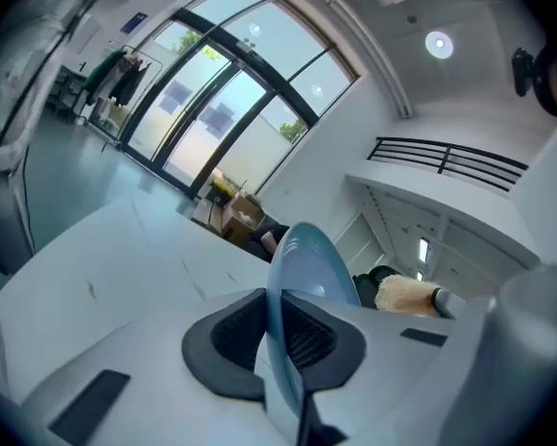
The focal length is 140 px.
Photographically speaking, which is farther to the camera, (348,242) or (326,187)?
(348,242)

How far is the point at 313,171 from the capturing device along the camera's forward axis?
8.571 feet

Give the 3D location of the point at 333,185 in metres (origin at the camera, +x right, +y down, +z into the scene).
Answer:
(1.160, -0.767, 2.892)

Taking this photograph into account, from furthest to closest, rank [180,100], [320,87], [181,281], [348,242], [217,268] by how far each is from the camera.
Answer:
[348,242]
[320,87]
[180,100]
[217,268]
[181,281]

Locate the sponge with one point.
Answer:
[407,294]

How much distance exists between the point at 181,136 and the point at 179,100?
0.605 meters

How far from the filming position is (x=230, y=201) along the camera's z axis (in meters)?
2.147

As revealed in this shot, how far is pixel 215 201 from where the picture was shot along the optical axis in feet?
7.075

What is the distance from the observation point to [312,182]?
2.697 m

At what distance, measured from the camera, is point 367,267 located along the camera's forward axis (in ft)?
16.122

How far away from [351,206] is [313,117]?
2.136 meters

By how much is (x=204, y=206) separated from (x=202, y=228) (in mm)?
1622

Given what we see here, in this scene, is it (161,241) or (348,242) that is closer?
(161,241)

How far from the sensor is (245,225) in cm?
181.5

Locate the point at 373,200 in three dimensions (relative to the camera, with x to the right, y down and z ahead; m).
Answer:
(2.512, -0.581, 3.475)

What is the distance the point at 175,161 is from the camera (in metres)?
1.954

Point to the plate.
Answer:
[309, 261]

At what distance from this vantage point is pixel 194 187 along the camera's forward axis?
7.308 ft

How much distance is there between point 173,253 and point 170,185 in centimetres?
249.2
